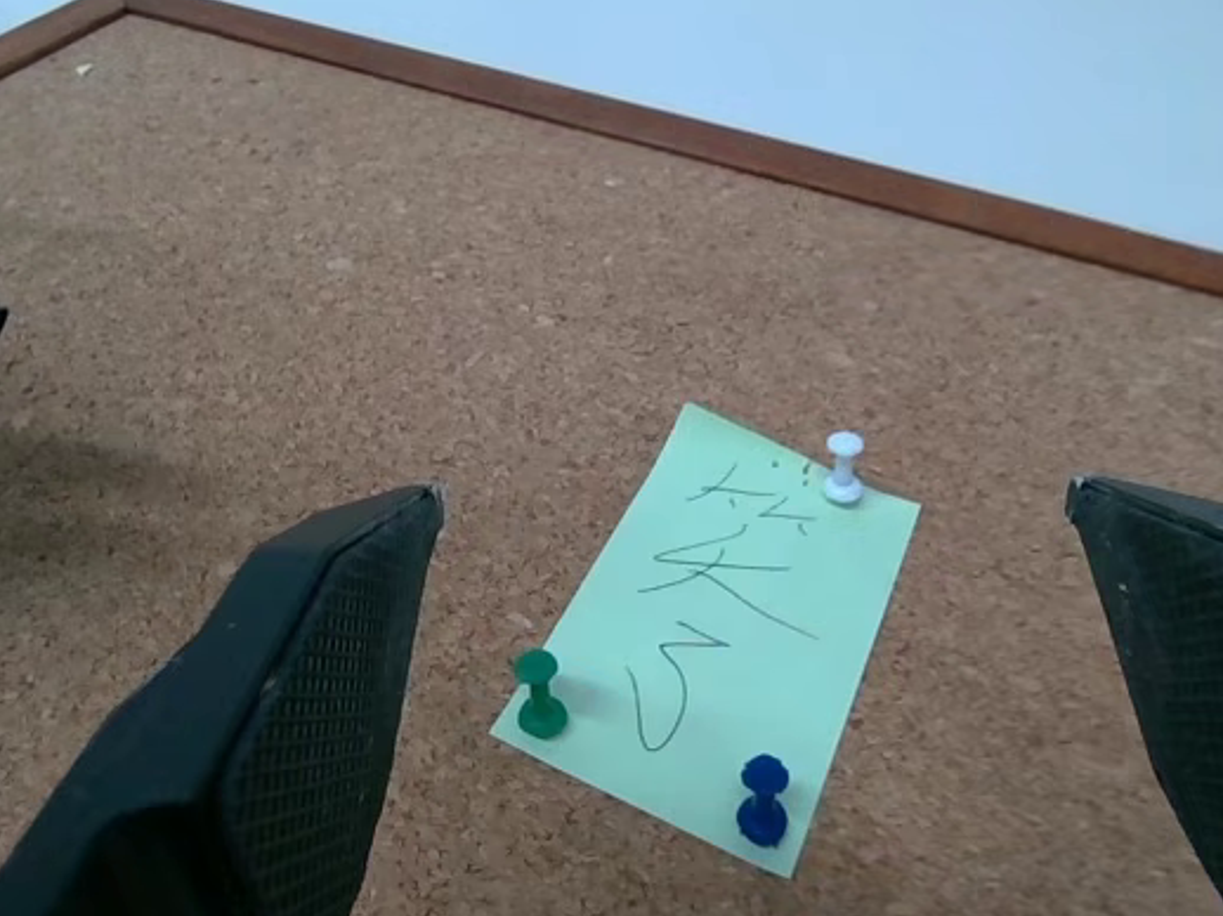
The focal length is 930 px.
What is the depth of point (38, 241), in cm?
22.2
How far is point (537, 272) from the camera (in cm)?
22.2
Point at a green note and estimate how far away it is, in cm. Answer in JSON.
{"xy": [714, 629], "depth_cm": 15.8}
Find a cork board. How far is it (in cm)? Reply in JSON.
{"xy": [345, 315], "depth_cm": 20.9}
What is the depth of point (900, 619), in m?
0.162
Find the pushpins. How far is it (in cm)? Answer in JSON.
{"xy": [844, 468], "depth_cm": 17.3}
